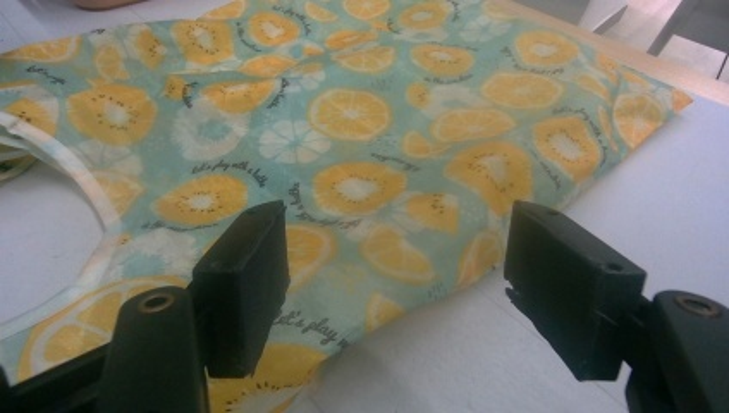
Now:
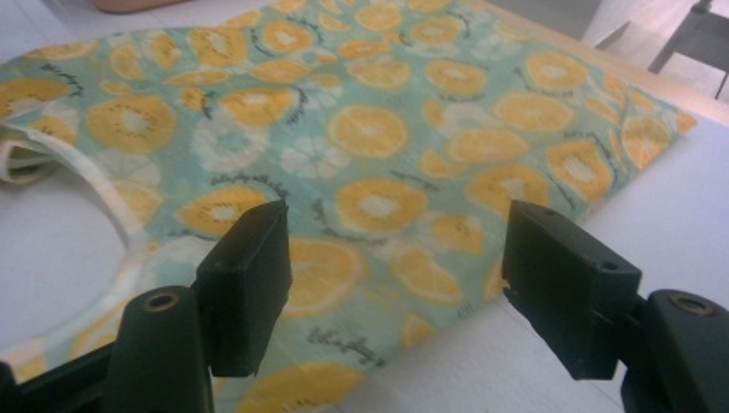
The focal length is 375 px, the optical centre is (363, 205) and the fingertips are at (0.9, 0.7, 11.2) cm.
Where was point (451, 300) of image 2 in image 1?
[421, 278]
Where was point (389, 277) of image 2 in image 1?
[358, 258]
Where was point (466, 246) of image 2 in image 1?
[441, 225]
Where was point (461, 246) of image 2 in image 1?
[435, 225]
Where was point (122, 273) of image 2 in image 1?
[90, 266]
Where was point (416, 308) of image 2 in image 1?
[384, 288]
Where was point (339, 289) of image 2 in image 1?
[305, 271]
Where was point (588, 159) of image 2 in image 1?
[577, 136]
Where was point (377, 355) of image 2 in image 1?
[340, 335]
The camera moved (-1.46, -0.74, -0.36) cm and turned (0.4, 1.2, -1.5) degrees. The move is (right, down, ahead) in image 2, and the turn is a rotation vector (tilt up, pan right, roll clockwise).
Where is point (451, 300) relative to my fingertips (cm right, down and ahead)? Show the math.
Same point in image 1: (421, 278)
Lens distortion: small
Corrected for the turn = (421, 278) rotated by (-0.4, -1.2, 1.5) degrees = (411, 282)
Disparity in x = 411 - 451 = -40 px
Pixels from centre = 411 - 363 = 48 px
Depth = (focal length * move right - pixels from centre * move ahead) / disparity = (375 * (-1.46) - 48 * (-0.36)) / (-40) = (-547.5 - (-17.28)) / (-40) = -530.22 / (-40) = 13.3 cm
Right of the camera = (x - centre x) * depth / focal length = (451 - 363) * 13.3 / 375 = 3.1 cm
Down from the camera = (y - centre y) * depth / focal length = (300 - 205) * 13.3 / 375 = 3.4 cm
From the fingertips = (right, down, depth) - fingertips = (3.1, 3.4, 13.3) - (0.9, 0.7, 11.2) = (2.2, 2.7, 2.1) cm
Between the fingers? no
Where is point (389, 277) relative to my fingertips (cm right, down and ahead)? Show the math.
Same point in image 1: (358, 258)
Lens distortion: small
Corrected for the turn = (358, 258) rotated by (-0.4, -1.2, 1.5) degrees = (349, 260)
Disparity in x = 349 - 389 = -40 px
Pixels from centre = 349 - 363 = -14 px
Depth = (focal length * move right - pixels from centre * move ahead) / disparity = (375 * (-1.46) - (-14) * (-0.36)) / (-40) = (-547.5 - 5.04) / (-40) = -552.54 / (-40) = 13.8 cm
Right of the camera = (x - centre x) * depth / focal length = (389 - 363) * 13.8 / 375 = 1.0 cm
Down from the camera = (y - centre y) * depth / focal length = (277 - 205) * 13.8 / 375 = 2.6 cm
From the fingertips = (right, down, depth) - fingertips = (1.0, 2.6, 13.8) - (0.9, 0.7, 11.2) = (0.1, 1.9, 2.6) cm
Between the fingers? no
